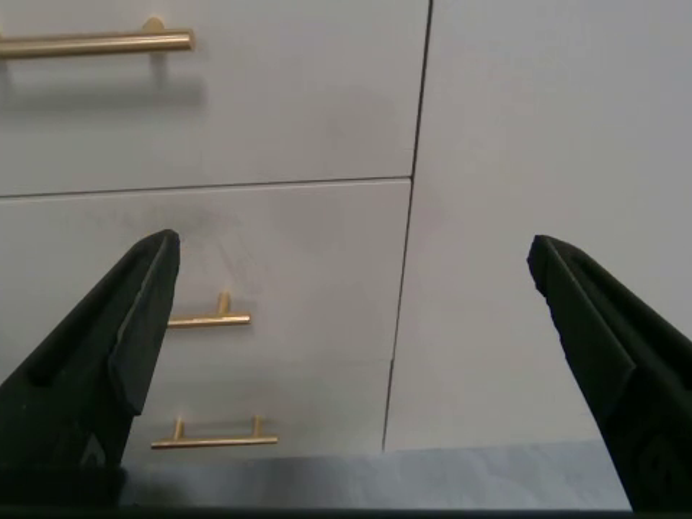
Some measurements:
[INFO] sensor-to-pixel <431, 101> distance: 0.309 m
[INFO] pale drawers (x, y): <154, 130>
